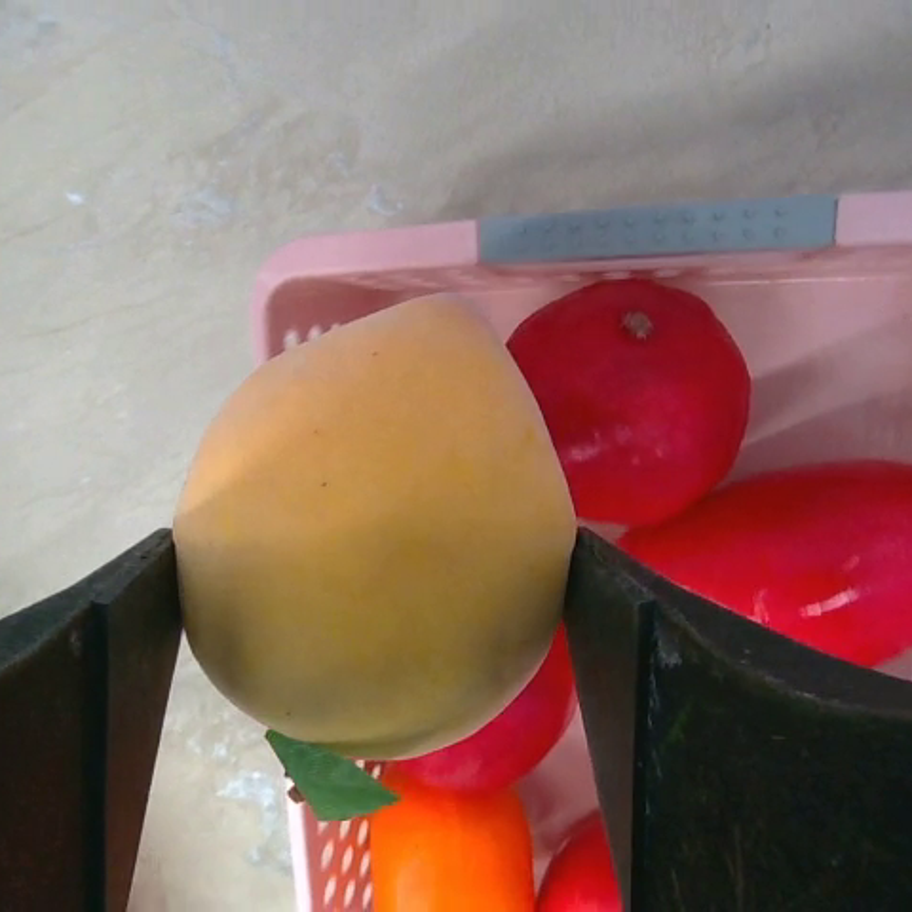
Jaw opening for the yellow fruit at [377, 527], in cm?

7.3 centimetres

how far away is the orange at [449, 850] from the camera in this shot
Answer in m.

0.251 metres

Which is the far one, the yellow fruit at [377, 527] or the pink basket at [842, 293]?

The pink basket

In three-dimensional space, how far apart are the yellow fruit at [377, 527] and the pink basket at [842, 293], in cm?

19.4 centimetres

